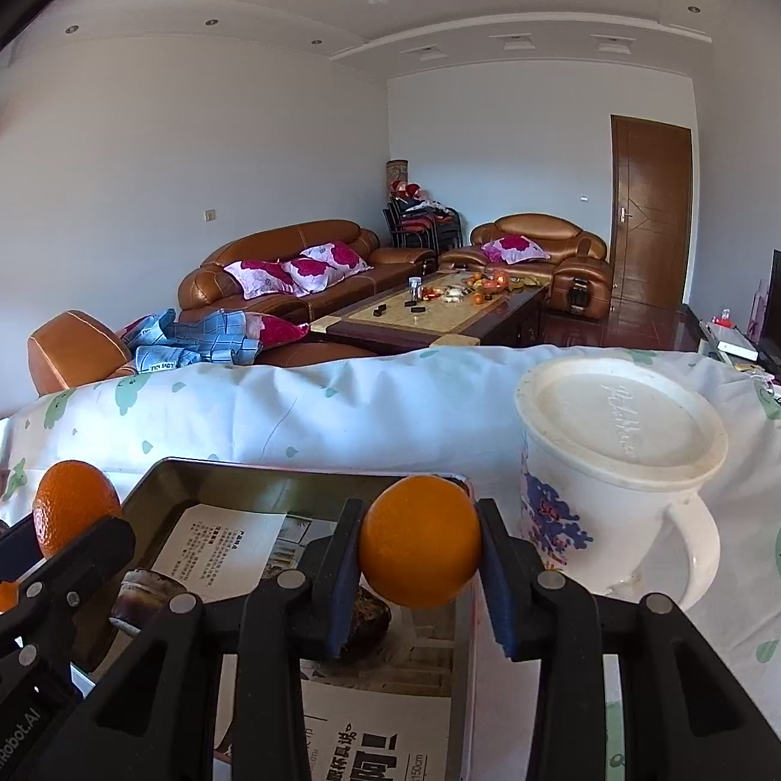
Would you mind estimating how wide the orange near (420, 543) is? No need to be exact. Say it as you would aloud.
thirty-four millimetres
What's the distance from my viewpoint to the white mug near (621, 449)? No need to be exact. Say it as you would aloud.
one hundred twenty-six millimetres
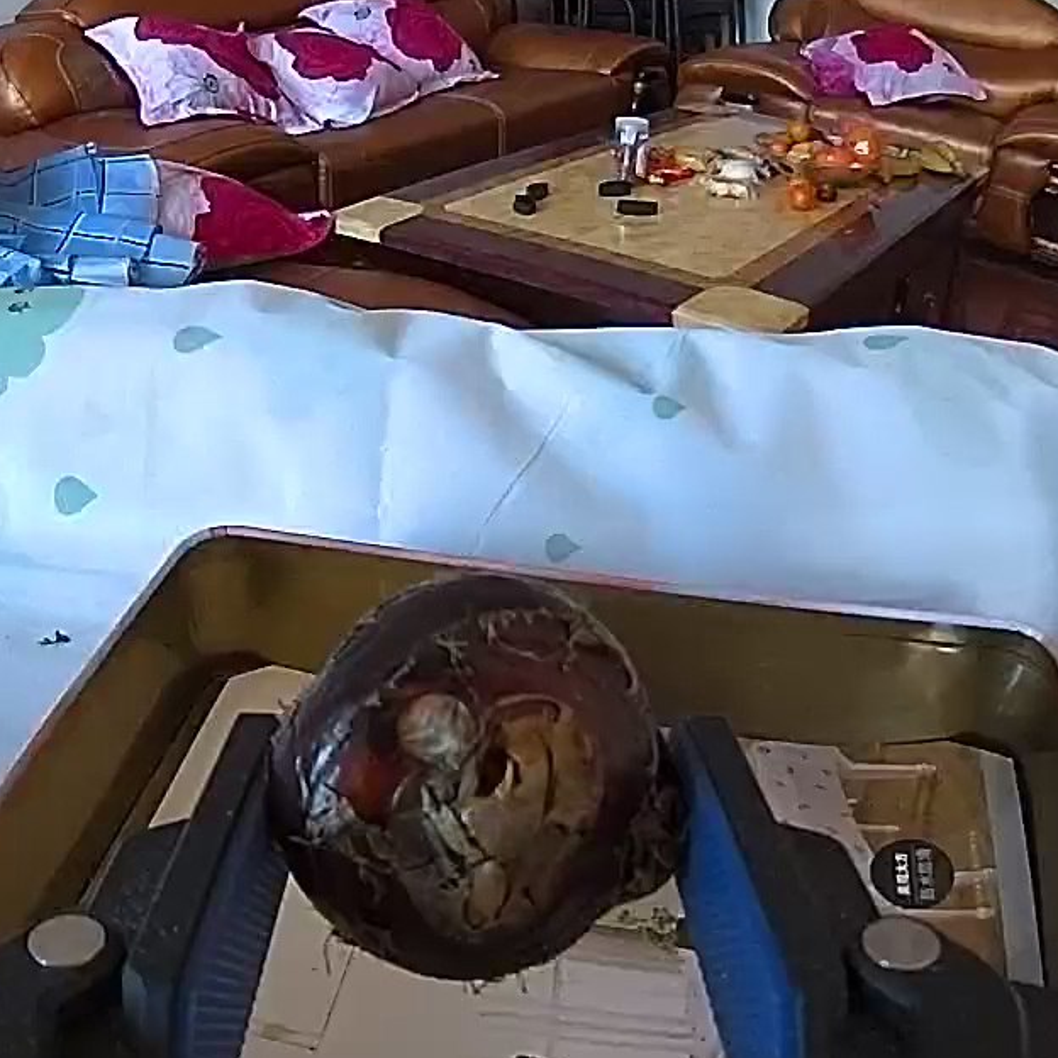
Would you mind estimating how wide the dark round fruit near (475, 785) is? No need to be exact. Say it as you would aloud.
forty-one millimetres
What's the distance from my viewpoint to the dark round fruit near (475, 785)? No need to be exact. Say it as you would aloud.
ninety-six millimetres
